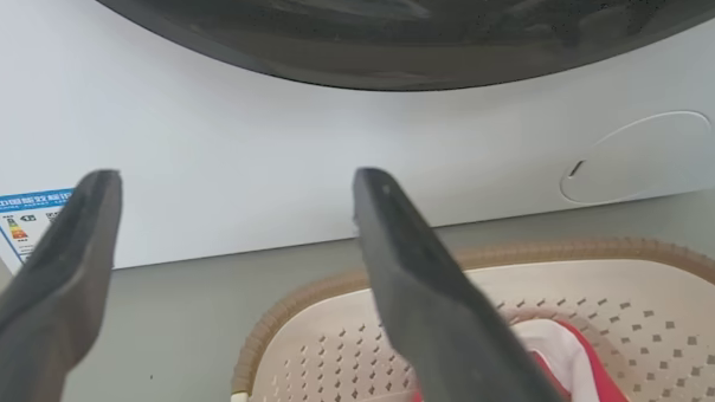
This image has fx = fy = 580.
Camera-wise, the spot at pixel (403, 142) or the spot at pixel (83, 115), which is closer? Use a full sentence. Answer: Of the spot at pixel (403, 142) and the spot at pixel (83, 115), the shallower in depth is the spot at pixel (83, 115).
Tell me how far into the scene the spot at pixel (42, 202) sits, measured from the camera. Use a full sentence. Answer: From the lens, the spot at pixel (42, 202) is about 351 millimetres away.
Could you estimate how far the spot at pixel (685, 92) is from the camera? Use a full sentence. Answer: The camera is separated from the spot at pixel (685, 92) by 418 millimetres.
